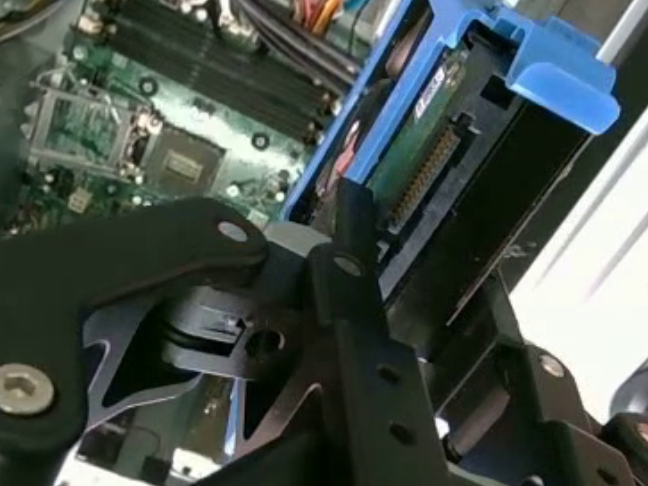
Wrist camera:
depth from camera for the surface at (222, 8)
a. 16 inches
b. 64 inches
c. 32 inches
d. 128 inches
a
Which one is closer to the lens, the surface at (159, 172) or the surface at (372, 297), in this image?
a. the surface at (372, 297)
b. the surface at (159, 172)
a
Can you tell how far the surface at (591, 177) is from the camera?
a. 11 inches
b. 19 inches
a
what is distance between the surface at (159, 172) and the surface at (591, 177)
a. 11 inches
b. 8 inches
a
